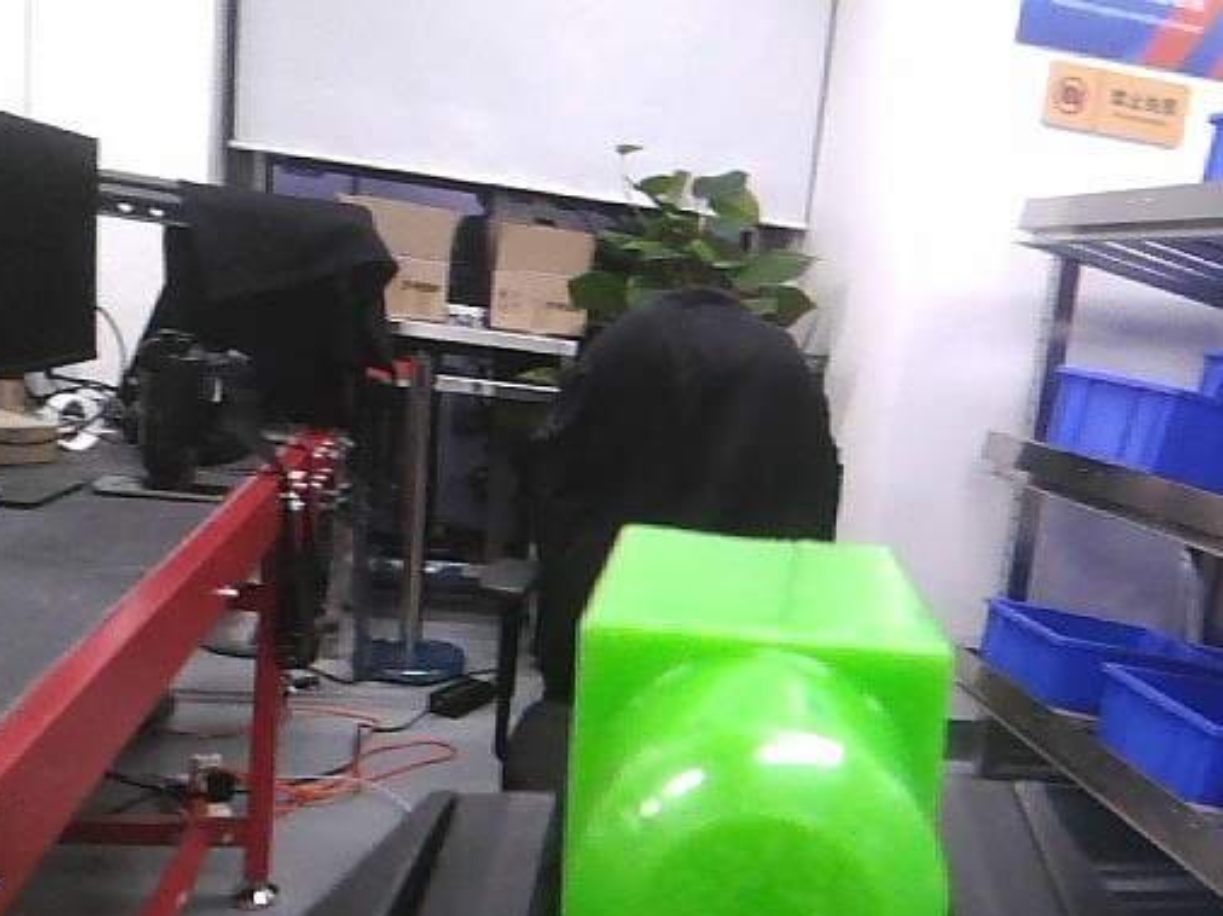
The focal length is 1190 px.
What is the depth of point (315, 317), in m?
2.233
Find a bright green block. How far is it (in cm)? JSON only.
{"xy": [752, 728], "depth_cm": 8.5}
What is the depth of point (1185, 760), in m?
2.139
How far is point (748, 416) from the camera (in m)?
2.131
